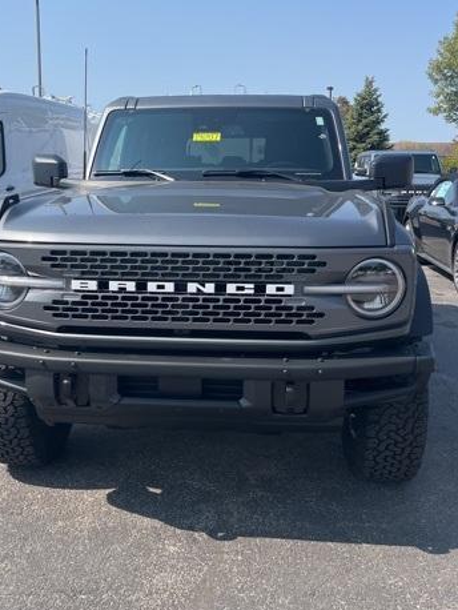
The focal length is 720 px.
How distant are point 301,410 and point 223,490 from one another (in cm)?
87

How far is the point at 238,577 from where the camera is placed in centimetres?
284

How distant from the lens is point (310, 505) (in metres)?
3.39

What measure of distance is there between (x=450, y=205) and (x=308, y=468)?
20.1ft

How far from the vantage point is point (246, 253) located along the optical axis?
281cm

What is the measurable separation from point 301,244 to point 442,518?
56.6 inches

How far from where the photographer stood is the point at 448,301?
26.7 feet

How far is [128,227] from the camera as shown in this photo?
2930 millimetres

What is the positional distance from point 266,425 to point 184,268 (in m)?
0.72

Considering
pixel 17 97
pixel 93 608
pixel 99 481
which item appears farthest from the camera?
pixel 17 97

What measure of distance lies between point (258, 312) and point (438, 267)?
23.5ft

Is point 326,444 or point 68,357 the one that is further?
point 326,444

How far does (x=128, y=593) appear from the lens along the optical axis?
2.73 metres

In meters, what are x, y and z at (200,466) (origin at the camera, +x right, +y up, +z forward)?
(-0.15, -0.83, 3.76)

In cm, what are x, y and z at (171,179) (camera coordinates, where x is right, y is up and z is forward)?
(-34, 74, 423)

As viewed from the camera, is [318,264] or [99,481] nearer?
[318,264]

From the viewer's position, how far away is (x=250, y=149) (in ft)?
14.9

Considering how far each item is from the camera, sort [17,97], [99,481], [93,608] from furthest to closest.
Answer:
[17,97]
[99,481]
[93,608]

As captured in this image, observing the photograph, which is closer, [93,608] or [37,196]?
[93,608]

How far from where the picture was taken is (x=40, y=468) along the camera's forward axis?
3667mm

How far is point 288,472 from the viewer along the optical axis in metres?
3.72

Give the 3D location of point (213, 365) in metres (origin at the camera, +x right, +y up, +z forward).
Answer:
(-0.06, -0.23, 2.79)

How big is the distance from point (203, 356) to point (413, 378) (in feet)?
2.81
